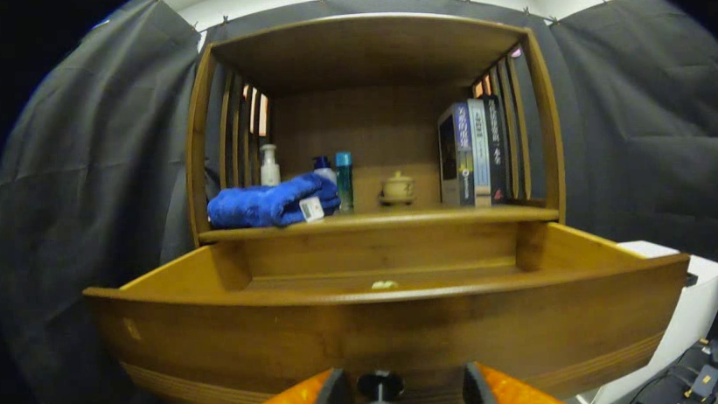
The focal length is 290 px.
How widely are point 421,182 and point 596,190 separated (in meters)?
0.897

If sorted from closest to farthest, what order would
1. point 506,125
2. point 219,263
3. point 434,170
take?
point 219,263, point 506,125, point 434,170

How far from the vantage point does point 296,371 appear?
5.19 inches

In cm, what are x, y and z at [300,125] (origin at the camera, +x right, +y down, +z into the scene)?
(-16.4, -24.6, 75.8)

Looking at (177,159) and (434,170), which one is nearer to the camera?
(434,170)

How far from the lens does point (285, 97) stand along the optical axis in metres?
0.759

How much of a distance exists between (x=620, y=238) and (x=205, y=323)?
146.3 cm

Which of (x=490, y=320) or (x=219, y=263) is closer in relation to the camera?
(x=490, y=320)

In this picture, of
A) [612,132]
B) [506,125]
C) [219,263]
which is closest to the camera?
[219,263]

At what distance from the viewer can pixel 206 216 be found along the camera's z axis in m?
0.425

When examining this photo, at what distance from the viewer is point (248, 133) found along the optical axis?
60.2cm

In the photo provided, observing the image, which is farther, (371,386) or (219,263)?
(219,263)

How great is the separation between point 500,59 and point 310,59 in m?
0.404

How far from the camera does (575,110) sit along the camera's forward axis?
98.5 cm

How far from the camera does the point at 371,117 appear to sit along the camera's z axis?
0.746 metres

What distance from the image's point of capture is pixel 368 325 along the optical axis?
0.413 feet

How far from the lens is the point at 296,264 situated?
0.511 metres

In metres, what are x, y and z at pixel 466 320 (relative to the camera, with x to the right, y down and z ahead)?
(0.052, 0.065, 0.121)

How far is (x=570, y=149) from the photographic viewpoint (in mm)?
993

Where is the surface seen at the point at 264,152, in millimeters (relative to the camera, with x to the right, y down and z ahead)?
(-228, -144, 661)

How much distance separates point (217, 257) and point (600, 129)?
1.506m

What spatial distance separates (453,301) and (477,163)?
0.487 m

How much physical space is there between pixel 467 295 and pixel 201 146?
46.0cm
